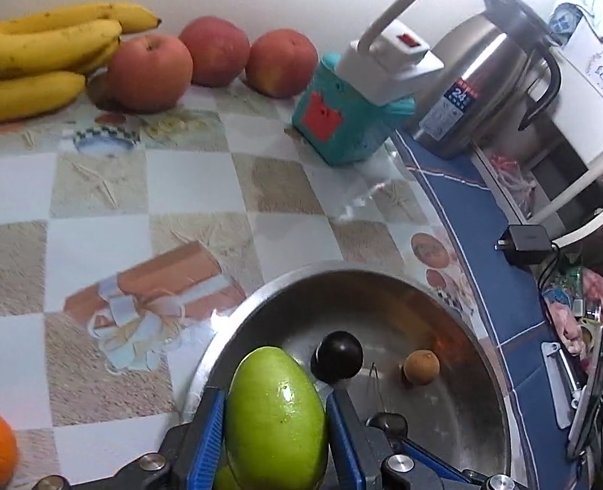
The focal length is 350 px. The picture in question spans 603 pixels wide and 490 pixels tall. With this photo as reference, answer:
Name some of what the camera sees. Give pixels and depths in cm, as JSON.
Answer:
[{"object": "bowl", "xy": [486, 417], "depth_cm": 21.3}, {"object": "checked cloth", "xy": [1, 248], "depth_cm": 14.8}, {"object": "green fruit", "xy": [276, 425], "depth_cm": 9.6}]

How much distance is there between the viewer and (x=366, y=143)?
0.310 m

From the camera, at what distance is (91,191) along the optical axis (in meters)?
0.195

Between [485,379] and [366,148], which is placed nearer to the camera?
[485,379]

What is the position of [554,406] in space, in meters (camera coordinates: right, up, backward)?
(0.317, -0.176, -0.305)

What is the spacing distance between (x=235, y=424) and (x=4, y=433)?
107 millimetres

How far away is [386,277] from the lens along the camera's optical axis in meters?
0.223

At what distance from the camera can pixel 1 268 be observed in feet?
0.468

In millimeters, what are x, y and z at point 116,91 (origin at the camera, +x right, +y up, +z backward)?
(-143, 131, -231)

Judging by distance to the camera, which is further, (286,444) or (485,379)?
(485,379)

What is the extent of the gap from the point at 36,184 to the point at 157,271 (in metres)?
0.109

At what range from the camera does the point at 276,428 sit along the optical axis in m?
0.095

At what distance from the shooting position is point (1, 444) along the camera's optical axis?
8.5 centimetres

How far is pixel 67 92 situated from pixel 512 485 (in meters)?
0.336

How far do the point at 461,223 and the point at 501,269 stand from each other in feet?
0.256

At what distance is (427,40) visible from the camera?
17.05 inches

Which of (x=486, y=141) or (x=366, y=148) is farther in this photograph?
(x=486, y=141)

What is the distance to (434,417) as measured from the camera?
0.217m
